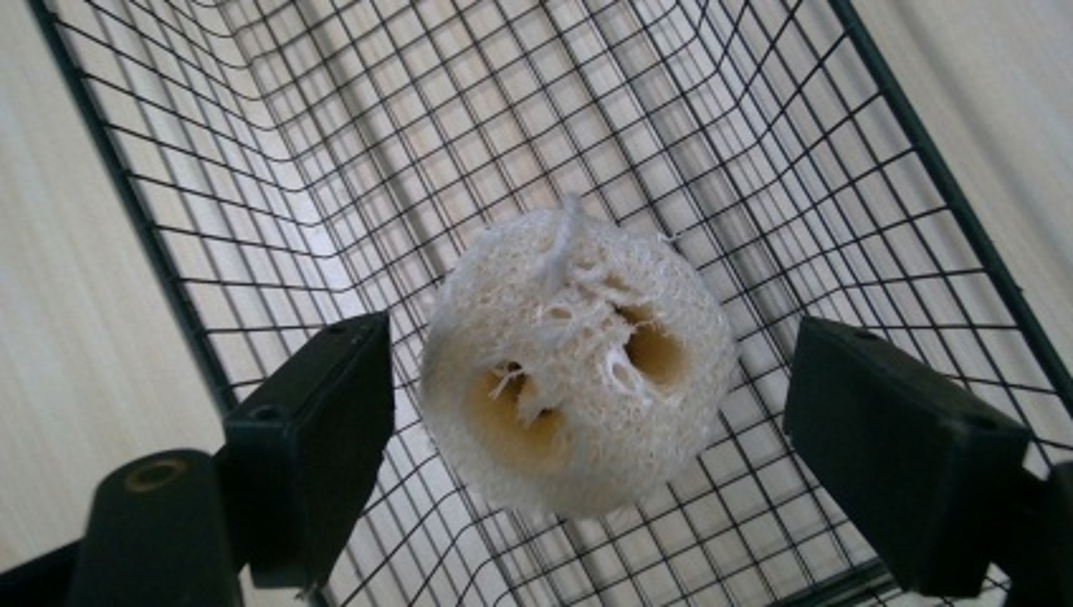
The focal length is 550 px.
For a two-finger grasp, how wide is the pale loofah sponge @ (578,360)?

About 5.9 centimeters across.

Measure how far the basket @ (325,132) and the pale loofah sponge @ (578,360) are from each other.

Roughly 14.5 centimeters.

